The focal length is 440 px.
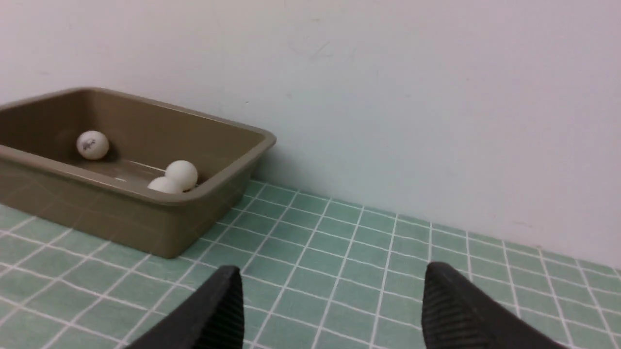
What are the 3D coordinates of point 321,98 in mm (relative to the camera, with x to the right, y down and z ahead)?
(2, -112, 582)

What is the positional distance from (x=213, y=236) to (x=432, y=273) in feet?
1.396

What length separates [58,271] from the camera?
0.417 m

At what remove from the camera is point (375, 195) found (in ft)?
2.039

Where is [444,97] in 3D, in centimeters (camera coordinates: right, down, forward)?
(15.3, -10.5, 54.4)

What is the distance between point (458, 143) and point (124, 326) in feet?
1.402

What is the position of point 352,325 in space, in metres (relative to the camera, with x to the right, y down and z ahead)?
(0.030, 0.133, 0.411)

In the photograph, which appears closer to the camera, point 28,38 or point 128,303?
point 128,303

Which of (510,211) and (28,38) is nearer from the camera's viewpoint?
(510,211)

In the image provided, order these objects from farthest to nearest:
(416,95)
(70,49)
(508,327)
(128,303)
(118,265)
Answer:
1. (70,49)
2. (416,95)
3. (118,265)
4. (128,303)
5. (508,327)

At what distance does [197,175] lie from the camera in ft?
1.940

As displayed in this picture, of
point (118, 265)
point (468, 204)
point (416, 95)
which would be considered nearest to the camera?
point (118, 265)

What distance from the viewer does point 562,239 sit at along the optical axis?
0.584 metres

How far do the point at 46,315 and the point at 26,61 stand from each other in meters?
0.476

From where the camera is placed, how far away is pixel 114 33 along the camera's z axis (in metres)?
0.617

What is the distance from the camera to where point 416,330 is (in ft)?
1.372

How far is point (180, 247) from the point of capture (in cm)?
45.3

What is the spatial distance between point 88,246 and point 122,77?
292mm

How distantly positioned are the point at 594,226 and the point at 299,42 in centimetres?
44.5

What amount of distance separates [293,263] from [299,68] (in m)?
0.255

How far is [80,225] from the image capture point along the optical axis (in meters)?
0.462

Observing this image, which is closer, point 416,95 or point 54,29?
point 416,95

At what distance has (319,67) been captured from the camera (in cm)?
56.6
